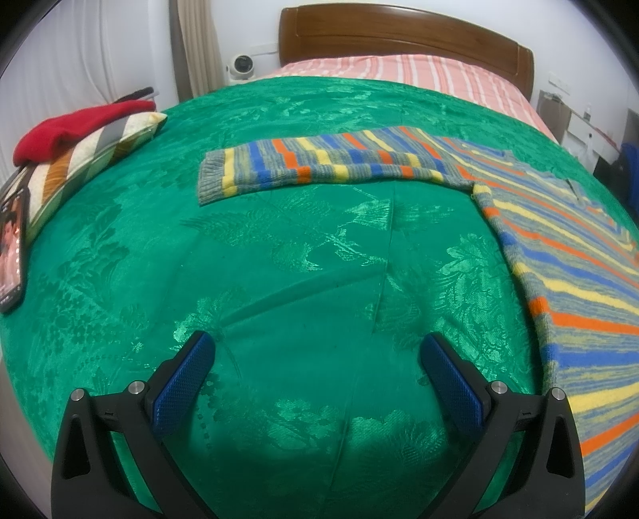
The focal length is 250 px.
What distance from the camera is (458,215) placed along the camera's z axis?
0.540 feet

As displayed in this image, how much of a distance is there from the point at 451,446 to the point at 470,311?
2.73 inches

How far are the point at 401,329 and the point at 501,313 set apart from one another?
0.209ft

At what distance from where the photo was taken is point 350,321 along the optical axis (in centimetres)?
11.1

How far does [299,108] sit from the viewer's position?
1.190 ft

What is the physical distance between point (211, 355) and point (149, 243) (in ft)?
0.35

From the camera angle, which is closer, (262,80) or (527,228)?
(527,228)

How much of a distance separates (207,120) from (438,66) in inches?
56.02

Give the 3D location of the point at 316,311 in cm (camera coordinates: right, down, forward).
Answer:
(-0.1, 2.3, 11.5)

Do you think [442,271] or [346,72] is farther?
[346,72]

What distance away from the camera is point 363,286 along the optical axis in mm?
124

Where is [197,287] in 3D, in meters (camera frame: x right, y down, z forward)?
(-0.066, 0.013, 0.124)

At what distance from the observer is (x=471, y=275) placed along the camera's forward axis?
0.415 ft

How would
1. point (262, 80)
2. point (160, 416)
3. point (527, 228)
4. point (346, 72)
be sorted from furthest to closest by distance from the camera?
point (346, 72) > point (262, 80) > point (527, 228) > point (160, 416)

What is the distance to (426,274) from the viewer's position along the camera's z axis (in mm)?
128

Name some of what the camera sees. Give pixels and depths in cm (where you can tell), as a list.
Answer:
- sweater (559, 256)
- bed (280, 260): 13.6 cm

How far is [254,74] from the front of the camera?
5.229ft

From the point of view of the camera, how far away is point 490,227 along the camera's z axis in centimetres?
15.6
